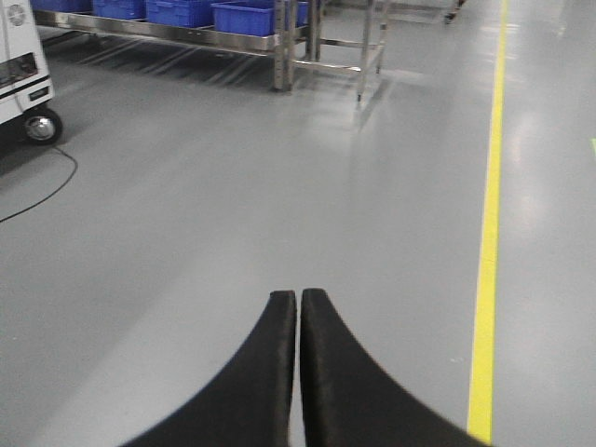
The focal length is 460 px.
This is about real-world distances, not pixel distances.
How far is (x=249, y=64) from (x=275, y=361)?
3.611 m

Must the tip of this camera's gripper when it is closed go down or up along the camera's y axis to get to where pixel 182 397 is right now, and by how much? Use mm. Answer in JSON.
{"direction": "down", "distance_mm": 383}

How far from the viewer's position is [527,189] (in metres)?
2.082

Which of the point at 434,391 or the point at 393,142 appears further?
the point at 393,142

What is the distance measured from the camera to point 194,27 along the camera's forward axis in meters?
2.910

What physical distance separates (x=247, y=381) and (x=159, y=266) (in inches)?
63.38

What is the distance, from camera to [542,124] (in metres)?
2.675

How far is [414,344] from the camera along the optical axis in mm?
1351

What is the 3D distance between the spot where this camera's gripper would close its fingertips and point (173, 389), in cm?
101.9

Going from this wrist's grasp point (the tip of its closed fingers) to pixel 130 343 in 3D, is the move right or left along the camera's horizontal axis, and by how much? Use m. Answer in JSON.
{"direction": "left", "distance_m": 0.402}

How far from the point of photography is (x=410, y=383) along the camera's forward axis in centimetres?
124.2

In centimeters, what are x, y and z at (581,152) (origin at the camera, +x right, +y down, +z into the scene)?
(146.8, -29.5, 240.1)

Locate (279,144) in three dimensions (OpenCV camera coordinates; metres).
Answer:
(-0.092, -0.337, 2.409)

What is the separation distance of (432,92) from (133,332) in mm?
2566

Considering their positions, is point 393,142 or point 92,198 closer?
point 92,198

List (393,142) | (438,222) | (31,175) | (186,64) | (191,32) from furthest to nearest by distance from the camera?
(186,64)
(191,32)
(393,142)
(31,175)
(438,222)

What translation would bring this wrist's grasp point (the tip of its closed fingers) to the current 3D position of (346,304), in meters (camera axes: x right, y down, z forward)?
(0.158, 0.274, 1.352)

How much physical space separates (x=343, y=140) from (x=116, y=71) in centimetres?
188.6

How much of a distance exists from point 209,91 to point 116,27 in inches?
29.62

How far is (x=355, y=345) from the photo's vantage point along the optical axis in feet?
0.285

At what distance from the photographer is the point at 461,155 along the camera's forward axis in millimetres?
2345

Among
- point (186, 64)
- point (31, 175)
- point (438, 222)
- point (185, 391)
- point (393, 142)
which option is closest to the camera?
point (185, 391)

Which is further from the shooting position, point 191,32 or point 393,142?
point 191,32

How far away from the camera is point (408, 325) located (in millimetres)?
1407

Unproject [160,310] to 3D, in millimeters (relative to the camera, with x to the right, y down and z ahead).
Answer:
(-356, 265, 1204)

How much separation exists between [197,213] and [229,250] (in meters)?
0.282

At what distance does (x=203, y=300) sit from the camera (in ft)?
4.844
